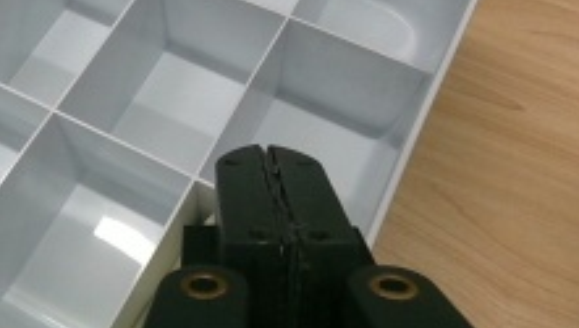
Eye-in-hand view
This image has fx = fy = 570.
Q: How far away from the viewer does the spot at pixel (79, 3) sit in cm? Number only.
A: 28.7
Q: Tell me how far it is between the spot at pixel (425, 263) and the spot at pixel (43, 198). Give it in cm. Number only.
A: 16.3
Q: How far does the camera sit from the spot at pixel (53, 40) in cm? Number only.
A: 28.1
Q: Between the spot at pixel (449, 82) and the spot at pixel (43, 198), what's closest to the camera?
A: spot at pixel (43, 198)
Q: What's the range from the camera to the spot at pixel (396, 240) in cm? Number only.
A: 25.5
Q: From this vantage point, how far off is the spot at pixel (93, 321) in cm? Number only.
A: 22.8
Q: What's the range from the camera to the spot at pixel (425, 263) in cm? Number only.
A: 25.2
